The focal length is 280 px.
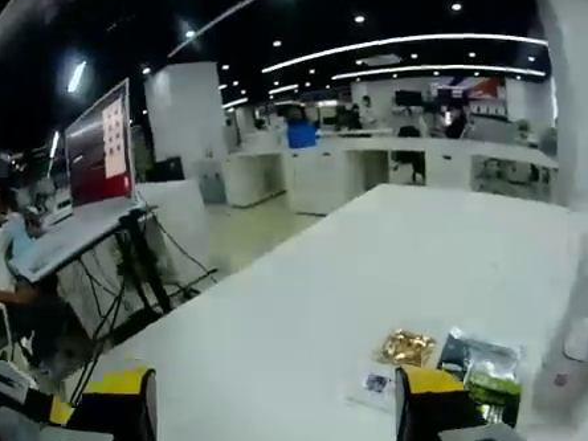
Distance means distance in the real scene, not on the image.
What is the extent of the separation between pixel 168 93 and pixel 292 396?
4857 mm

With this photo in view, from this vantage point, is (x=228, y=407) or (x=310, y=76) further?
(x=310, y=76)

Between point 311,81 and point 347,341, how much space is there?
6.265 m

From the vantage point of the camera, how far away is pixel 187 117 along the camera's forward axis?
4249 millimetres

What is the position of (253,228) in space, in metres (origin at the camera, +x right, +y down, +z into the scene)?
(-0.444, 0.085, 3.074)

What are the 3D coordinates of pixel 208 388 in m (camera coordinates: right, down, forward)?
(-0.102, 0.202, 0.283)

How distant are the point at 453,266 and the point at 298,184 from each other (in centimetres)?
274.0

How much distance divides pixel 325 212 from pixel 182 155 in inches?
106.19

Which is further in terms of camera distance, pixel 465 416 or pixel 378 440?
pixel 378 440

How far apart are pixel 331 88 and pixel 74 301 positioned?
227.39 inches

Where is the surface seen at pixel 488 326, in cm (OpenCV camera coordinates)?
(27.3, 13.7, 30.0)

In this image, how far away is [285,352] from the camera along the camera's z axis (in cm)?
33.4

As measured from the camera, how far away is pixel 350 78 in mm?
5346

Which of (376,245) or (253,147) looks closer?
(376,245)

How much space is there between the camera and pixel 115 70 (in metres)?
3.522

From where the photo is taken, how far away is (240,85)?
17.770ft

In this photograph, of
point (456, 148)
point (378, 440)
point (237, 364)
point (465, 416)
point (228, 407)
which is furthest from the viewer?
point (456, 148)

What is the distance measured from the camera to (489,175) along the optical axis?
10.539ft

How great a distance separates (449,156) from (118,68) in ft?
15.866

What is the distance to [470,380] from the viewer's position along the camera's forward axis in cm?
22.8

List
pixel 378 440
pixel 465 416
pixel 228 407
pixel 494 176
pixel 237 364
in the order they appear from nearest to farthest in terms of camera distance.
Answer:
1. pixel 465 416
2. pixel 378 440
3. pixel 228 407
4. pixel 237 364
5. pixel 494 176

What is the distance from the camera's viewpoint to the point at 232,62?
4905 millimetres

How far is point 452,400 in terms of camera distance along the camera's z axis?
71mm
